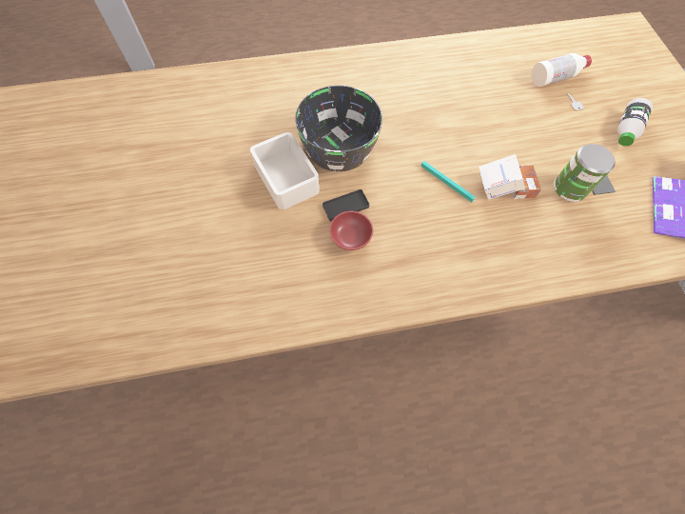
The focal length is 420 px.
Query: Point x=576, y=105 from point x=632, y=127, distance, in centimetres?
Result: About 14cm
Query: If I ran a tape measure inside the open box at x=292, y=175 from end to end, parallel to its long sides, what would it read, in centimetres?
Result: About 13cm
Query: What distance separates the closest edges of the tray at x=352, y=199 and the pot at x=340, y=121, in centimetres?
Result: About 6cm
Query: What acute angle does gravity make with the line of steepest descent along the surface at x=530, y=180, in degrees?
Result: About 90°
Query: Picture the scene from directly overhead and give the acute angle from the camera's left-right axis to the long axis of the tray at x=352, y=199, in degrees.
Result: About 23°
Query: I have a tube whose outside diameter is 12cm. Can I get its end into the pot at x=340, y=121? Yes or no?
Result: Yes
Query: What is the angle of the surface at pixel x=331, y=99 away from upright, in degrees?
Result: About 10°
